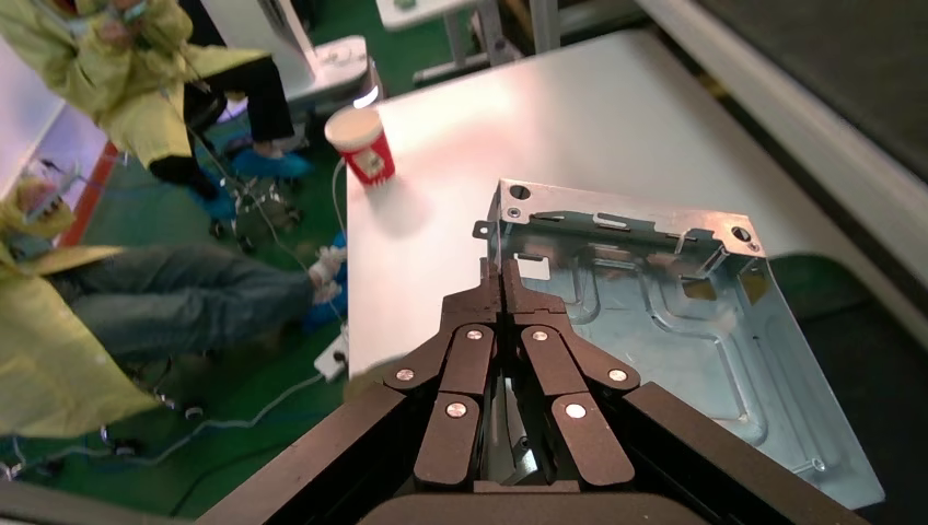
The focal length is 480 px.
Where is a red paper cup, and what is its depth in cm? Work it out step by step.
Pixel: (356, 136)
Edges: (340, 110), (391, 176)
Size in pixels = √((391 - 340)² + (176 - 110)²) = 83 px
Actual size ≈ 11.9 cm
Depth = focal length · actual size / size in pixels = 480 · 11.9 / 83 = 68.8 cm
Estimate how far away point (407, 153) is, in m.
0.79
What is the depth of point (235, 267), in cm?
140.4
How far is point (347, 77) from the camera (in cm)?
199.2
